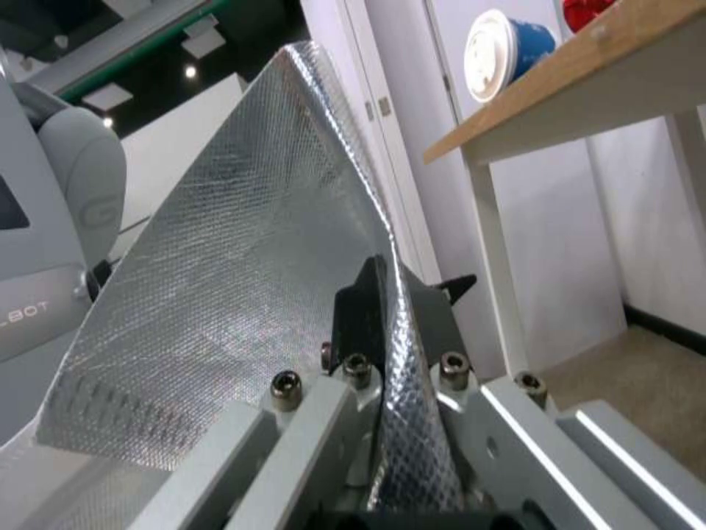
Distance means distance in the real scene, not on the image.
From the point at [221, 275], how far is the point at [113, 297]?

4.6 centimetres.

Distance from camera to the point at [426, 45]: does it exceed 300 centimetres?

No.

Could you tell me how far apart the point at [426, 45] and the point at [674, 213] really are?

80.8 centimetres.

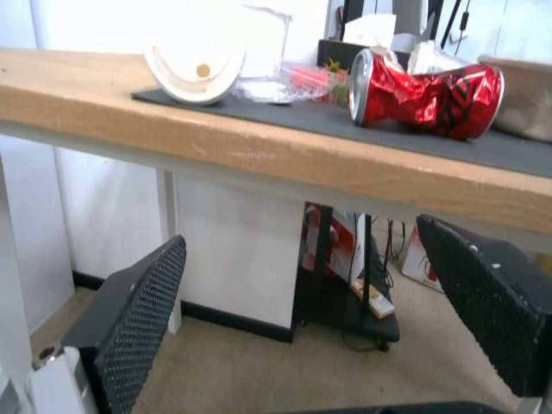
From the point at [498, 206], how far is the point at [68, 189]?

123.5 centimetres.

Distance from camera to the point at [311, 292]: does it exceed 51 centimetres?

Yes.

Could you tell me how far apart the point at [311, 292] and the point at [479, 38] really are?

218.6 centimetres.

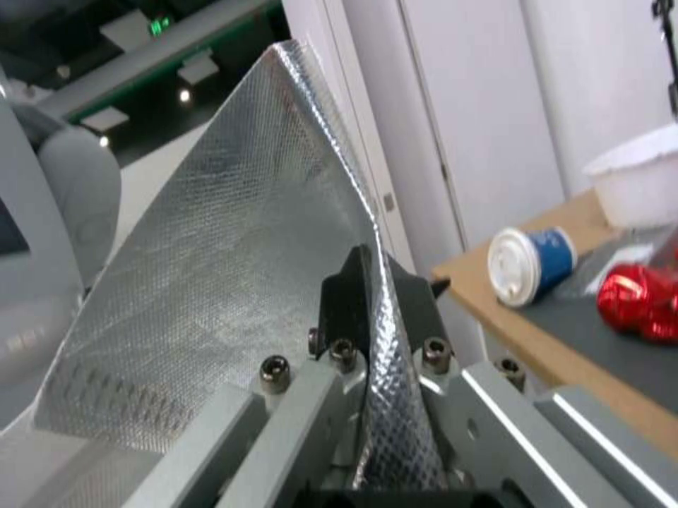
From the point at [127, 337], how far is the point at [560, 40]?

135.0 centimetres.

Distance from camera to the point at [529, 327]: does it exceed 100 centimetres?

No.

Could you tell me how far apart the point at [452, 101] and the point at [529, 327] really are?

87.8 centimetres.

